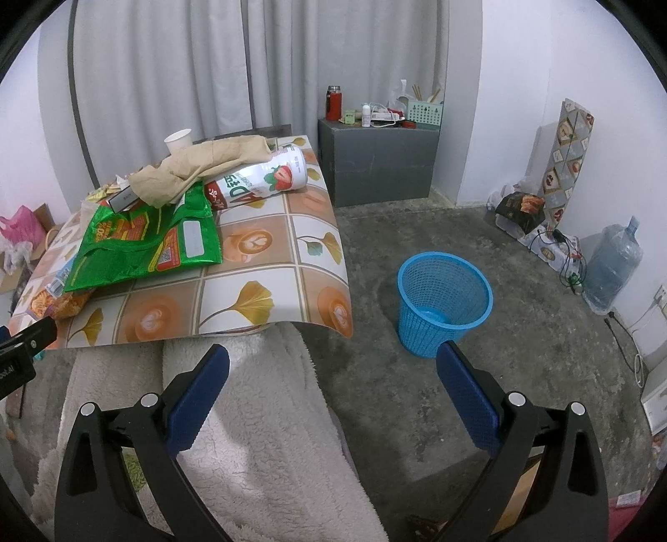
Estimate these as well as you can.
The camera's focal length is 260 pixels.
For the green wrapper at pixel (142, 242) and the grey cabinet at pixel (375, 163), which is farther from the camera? The grey cabinet
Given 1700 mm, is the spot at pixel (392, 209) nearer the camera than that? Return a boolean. True
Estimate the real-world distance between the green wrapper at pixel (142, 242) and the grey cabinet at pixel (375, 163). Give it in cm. 107.0 cm
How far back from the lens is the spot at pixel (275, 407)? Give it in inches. 7.6 in
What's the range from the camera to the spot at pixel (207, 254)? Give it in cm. 24.3 cm
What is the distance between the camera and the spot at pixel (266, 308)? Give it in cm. 21.0 cm
